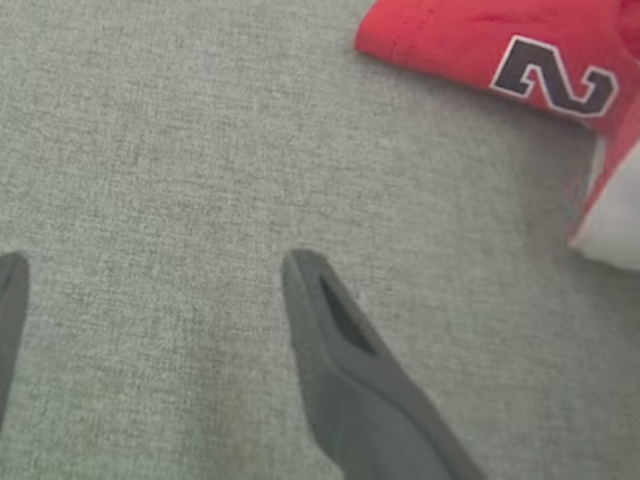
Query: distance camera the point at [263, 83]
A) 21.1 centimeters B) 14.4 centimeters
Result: A
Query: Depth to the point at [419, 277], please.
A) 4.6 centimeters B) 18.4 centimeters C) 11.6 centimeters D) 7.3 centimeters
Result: B
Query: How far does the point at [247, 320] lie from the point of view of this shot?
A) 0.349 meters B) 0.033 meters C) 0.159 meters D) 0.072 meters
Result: C
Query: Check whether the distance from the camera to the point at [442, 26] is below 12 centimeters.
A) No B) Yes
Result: A
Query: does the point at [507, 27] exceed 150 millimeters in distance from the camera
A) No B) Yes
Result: B
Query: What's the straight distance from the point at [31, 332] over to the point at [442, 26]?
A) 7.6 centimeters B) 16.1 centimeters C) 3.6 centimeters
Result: B
